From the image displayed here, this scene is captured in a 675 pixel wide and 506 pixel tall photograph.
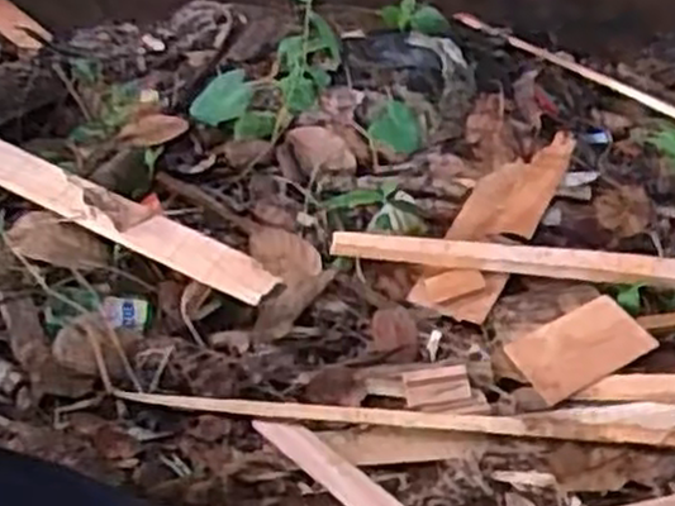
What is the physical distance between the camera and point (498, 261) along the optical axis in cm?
120.7

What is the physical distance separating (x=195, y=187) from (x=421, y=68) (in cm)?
37.9

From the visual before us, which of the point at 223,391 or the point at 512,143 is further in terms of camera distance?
the point at 512,143

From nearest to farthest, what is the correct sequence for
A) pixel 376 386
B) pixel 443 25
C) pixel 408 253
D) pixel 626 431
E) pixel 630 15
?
pixel 626 431 → pixel 376 386 → pixel 408 253 → pixel 443 25 → pixel 630 15

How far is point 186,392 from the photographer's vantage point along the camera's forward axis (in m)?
1.086

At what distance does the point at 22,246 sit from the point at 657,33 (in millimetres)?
1252

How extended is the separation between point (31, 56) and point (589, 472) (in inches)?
41.41

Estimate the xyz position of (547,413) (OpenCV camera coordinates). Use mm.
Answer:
(233, 179, 1040)

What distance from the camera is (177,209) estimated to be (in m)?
1.277

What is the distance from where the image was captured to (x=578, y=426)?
3.293 ft

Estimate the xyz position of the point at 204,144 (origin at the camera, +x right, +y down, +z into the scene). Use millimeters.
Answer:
(-185, -153, 1404)

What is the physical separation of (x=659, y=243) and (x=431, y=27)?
527 mm

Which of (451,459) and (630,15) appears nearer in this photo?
(451,459)

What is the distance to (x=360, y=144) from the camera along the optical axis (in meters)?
1.387

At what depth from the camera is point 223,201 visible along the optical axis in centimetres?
132.2

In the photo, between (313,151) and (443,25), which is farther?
(443,25)

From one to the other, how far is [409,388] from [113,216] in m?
0.410

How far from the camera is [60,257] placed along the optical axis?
1203mm

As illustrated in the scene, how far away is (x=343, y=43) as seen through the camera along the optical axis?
4.935 ft

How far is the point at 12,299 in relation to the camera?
1147 millimetres

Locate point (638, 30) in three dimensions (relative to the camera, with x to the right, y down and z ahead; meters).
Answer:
(0.599, -0.445, 1.855)

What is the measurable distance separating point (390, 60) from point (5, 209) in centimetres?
58.2

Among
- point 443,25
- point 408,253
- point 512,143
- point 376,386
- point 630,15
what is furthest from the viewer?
point 630,15
